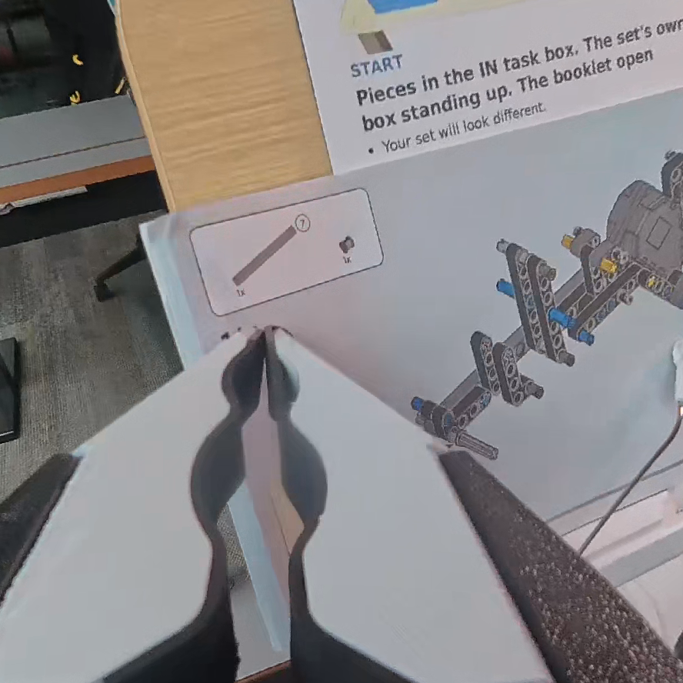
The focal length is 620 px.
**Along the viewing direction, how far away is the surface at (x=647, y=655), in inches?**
2.7 inches.

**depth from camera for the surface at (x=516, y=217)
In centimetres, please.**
19.8 centimetres.

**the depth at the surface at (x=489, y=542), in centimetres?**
8.2 centimetres.

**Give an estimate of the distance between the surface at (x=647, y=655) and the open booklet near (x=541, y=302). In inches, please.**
5.6 inches.

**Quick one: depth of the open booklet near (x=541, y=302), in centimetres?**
20.2 centimetres.

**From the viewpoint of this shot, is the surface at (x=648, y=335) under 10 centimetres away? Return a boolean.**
False

